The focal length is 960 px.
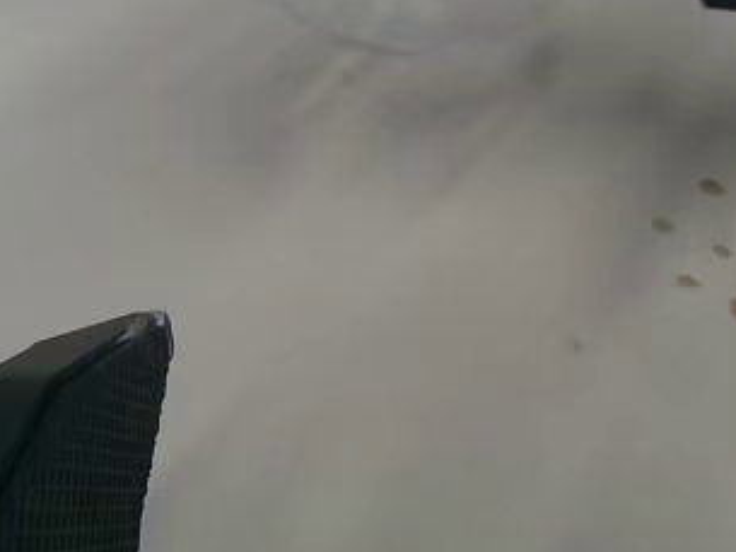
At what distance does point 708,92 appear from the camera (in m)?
0.29

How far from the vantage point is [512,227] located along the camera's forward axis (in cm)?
23.3

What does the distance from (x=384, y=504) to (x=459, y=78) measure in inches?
5.60

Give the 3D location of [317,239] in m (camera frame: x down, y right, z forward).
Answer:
(-0.008, -0.011, 0.221)

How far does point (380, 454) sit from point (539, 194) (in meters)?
0.09

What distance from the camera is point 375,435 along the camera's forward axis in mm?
186

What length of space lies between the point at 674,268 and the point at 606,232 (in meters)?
0.02

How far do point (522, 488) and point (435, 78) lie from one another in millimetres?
134

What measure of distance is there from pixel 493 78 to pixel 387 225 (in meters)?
0.07

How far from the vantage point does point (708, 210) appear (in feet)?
0.81

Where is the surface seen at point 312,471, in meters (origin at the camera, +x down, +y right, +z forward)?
(0.036, -0.010, 0.179)

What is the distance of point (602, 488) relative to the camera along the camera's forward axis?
183mm

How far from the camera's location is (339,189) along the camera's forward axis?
0.23 metres

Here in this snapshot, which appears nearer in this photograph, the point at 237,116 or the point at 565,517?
the point at 565,517

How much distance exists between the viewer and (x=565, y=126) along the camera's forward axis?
0.27 metres

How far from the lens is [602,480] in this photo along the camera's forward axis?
0.605 feet

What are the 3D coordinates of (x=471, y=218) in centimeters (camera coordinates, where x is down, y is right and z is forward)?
(-1.4, 2.6, 23.4)

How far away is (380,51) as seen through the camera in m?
0.28
